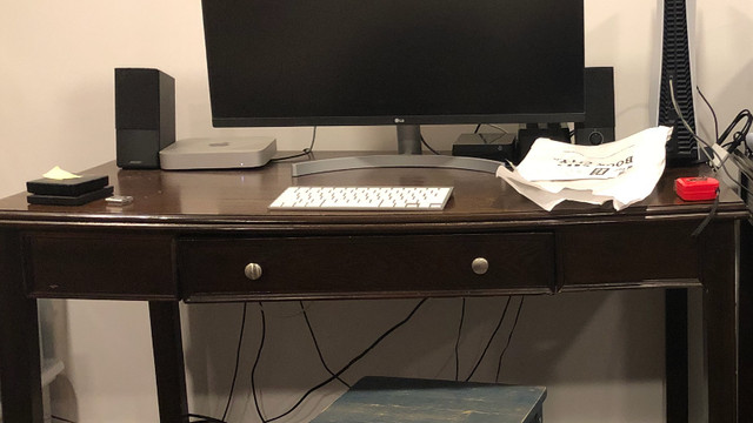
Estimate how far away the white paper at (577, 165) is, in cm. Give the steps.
Edge pixels: (496, 175), (666, 157)
Actual size: about 27.4 cm
Size in pixels = sqrt((666 - 496)^2 + (175 - 157)^2) = 171 px
Focal length: about 950 px
Distance = focal length * actual size / size in pixels = 950 * 27.4 / 171 = 152.2 cm
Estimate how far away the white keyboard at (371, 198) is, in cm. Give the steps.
Edge pixels: (274, 199), (450, 198)
Actual size: about 28.1 cm
Size in pixels = sqrt((450 - 274)^2 + (199 - 198)^2) = 176 px
Distance = focal length * actual size / size in pixels = 950 * 28.1 / 176 = 151.7 cm
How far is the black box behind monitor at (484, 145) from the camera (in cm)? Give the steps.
Edge pixels: (452, 146), (516, 146)
Actual size: about 12.3 cm
Size in pixels = 516 - 452 = 64 px
Distance = focal length * actual size / size in pixels = 950 * 12.3 / 64 = 182.6 cm
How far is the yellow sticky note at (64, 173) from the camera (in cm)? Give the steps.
Edge pixels: (45, 172), (81, 177)
Actual size: about 6.2 cm
Size in pixels = sqrt((81 - 45)^2 + (177 - 172)^2) = 36 px
Distance = focal length * actual size / size in pixels = 950 * 6.2 / 36 = 163.6 cm
